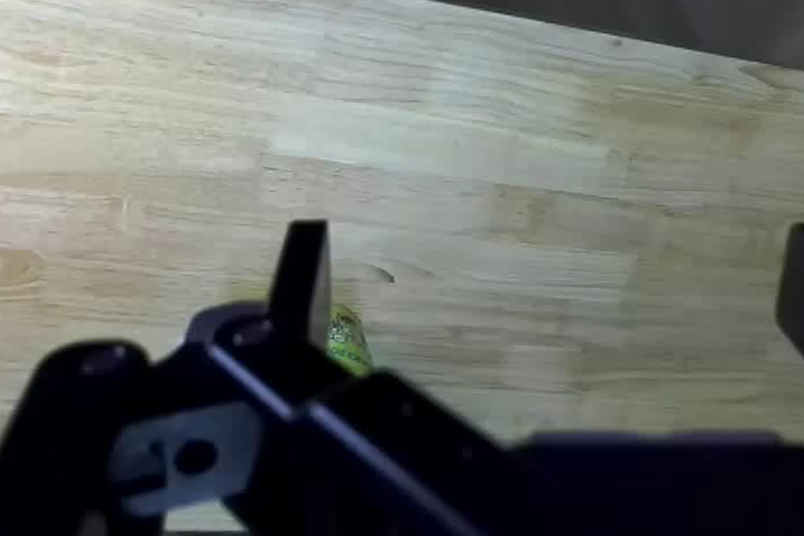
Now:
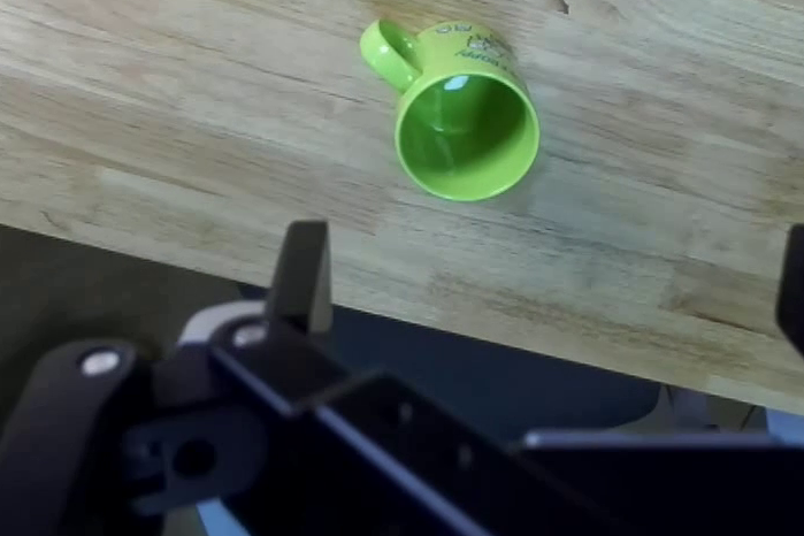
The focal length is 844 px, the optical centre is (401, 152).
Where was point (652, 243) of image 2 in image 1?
[493, 430]
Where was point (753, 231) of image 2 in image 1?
[568, 407]
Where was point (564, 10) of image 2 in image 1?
[391, 281]
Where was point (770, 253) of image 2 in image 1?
[584, 419]
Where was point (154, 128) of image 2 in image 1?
hidden
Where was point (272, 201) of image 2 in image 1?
hidden
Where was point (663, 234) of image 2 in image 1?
[499, 422]
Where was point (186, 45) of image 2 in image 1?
hidden
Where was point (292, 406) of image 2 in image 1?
on the gripper
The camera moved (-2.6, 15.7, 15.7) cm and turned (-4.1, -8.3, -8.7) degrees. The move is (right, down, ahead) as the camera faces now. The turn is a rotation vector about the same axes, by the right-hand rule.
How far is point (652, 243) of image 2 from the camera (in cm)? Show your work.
In image 1: (493, 430)
Lens distortion: small
With the camera's turn undone = (493, 430) rotated by (4.1, 8.3, 8.7) degrees = (577, 390)
Shift in y = 390 − 243 = 147 px
Pixels from centre = 390 − 152 = 238 px
Depth = (focal length × move down − pixels from centre × move ahead) / shift = (844 × 15.7 − 238 × 15.7) / 147 = (13250.8 − 3736.6) / 147 = 9514.2 / 147 = 64.7 cm
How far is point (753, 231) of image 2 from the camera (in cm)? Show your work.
In image 1: (568, 407)
Lens distortion: small
With the camera's turn undone = (568, 407) rotated by (4.1, 8.3, 8.7) degrees = (657, 382)
Shift in y = 382 − 231 = 151 px
Pixels from centre = 382 − 152 = 230 px
Depth = (focal length × move down − pixels from centre × move ahead) / shift = (844 × 15.7 − 230 × 15.7) / 151 = (13250.8 − 3611) / 151 = 9639.8 / 151 = 63.8 cm
